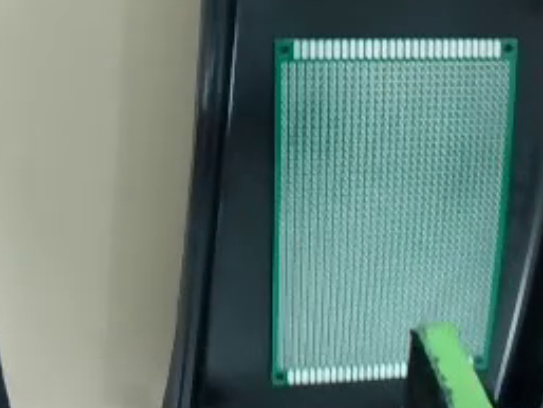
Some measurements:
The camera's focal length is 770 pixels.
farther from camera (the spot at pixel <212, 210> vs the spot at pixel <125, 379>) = The spot at pixel <125, 379>
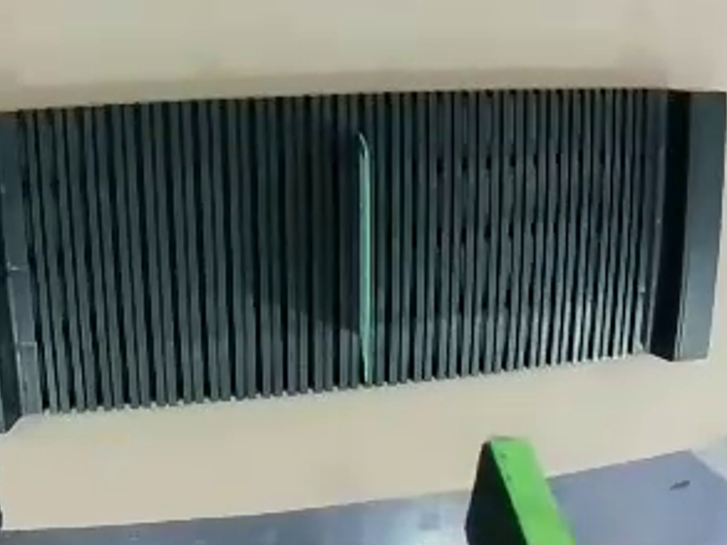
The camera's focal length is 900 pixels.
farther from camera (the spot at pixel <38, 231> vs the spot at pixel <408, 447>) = The spot at pixel <408, 447>
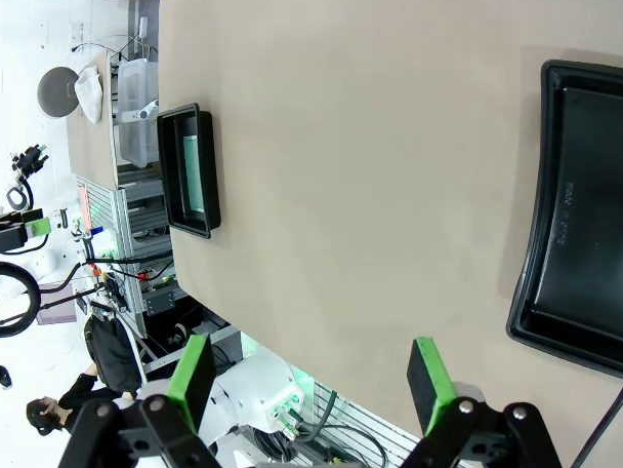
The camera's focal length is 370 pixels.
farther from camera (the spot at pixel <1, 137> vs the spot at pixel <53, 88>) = The spot at pixel <1, 137>
